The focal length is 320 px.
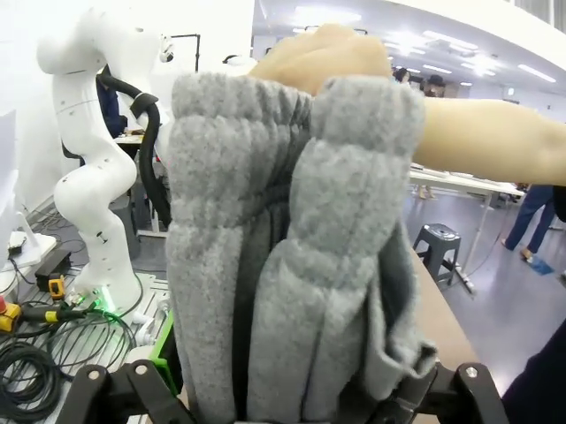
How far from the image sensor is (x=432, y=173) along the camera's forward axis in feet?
5.82

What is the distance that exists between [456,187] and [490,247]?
61.63 inches

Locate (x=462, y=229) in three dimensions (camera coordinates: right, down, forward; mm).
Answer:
(1973, 90, 3146)

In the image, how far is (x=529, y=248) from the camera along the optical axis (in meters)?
2.54

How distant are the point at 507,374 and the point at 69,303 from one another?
80.98 inches

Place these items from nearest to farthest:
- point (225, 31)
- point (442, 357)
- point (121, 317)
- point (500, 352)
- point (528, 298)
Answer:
point (442, 357), point (121, 317), point (500, 352), point (528, 298), point (225, 31)

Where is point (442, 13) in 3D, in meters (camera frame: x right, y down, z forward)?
(1.997, -2.600, 3.062)

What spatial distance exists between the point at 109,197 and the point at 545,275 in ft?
11.10

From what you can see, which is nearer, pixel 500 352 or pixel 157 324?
pixel 157 324

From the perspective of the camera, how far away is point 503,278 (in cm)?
225.8

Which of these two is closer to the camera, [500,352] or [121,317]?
[121,317]

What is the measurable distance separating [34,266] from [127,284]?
37.0 cm

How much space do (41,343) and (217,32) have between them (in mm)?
3513

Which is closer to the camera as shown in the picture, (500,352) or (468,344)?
(468,344)

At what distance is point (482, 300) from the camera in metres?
2.00

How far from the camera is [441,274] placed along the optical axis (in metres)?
2.17

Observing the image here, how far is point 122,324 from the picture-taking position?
0.68m

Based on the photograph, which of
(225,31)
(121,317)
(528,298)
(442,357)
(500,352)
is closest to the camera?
(442,357)

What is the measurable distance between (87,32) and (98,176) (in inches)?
12.26

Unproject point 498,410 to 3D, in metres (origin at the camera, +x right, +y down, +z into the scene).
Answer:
(0.065, 0.058, 0.069)

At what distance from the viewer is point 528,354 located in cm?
146.1

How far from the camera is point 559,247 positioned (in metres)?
2.84

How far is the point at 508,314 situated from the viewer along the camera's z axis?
72.14 inches
